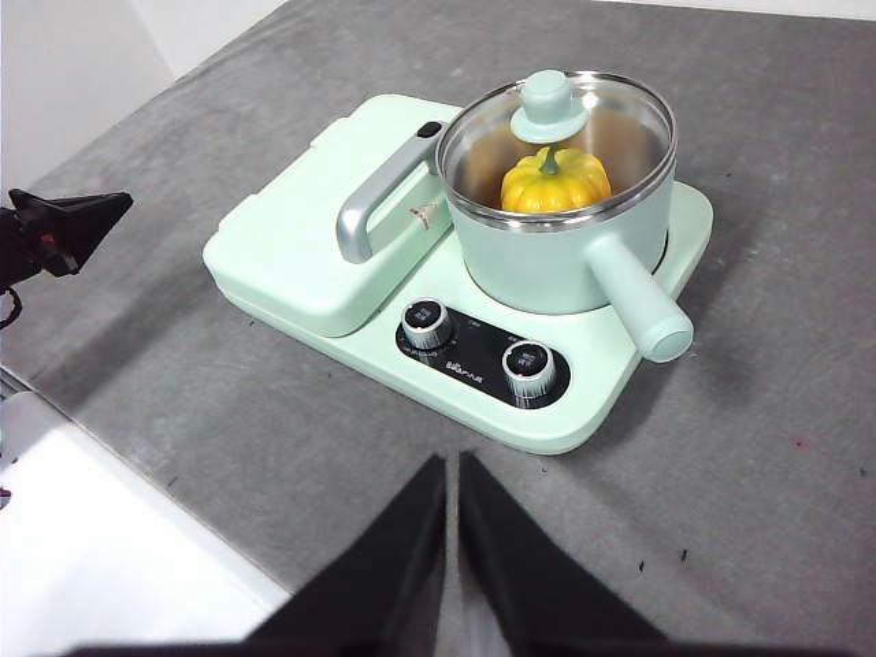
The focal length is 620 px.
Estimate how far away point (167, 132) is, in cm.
84.3
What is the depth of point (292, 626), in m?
0.07
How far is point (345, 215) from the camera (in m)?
0.45
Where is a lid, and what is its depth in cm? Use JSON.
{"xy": [627, 122], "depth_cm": 43.2}
